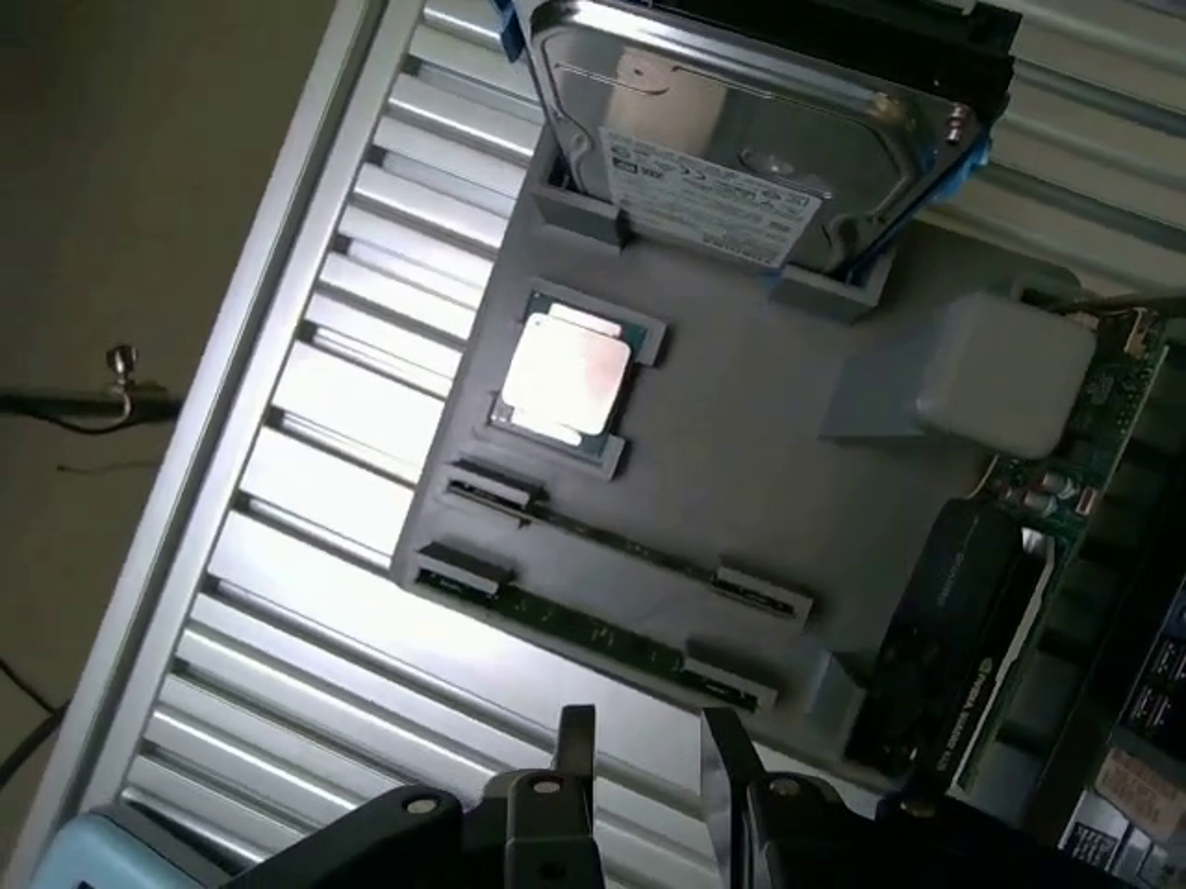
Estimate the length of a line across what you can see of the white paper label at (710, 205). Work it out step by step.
Actual size ≈ 6.2 cm
Edges: (609, 173), (801, 234)
Size in the image = √((801 - 609)² + (234 - 173)²) = 201 px
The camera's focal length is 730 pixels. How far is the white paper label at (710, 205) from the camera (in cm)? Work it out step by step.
Distance = focal length · actual size / size in the image = 730 · 6.2 / 201 = 22.5 cm
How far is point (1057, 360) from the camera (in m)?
0.14
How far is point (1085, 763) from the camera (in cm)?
26.6
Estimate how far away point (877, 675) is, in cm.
25.3
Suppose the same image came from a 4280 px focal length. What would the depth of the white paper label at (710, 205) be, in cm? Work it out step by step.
Distance = focal length · actual size / size in the image = 4280 · 6.2 / 201 = 132.0 cm
